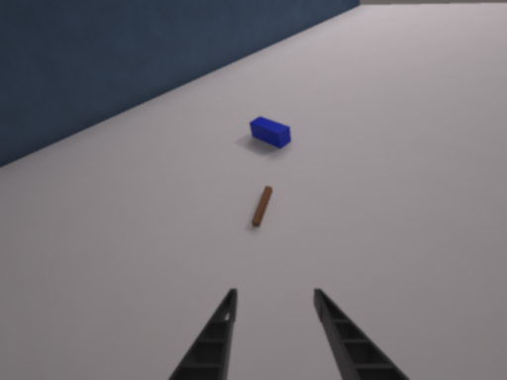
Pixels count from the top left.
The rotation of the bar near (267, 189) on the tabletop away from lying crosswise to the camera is 72 degrees.
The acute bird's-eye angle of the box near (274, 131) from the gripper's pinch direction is 47 degrees.
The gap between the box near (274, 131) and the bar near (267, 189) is 116 mm.
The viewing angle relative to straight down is 48 degrees.
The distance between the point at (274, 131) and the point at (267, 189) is 137 mm.
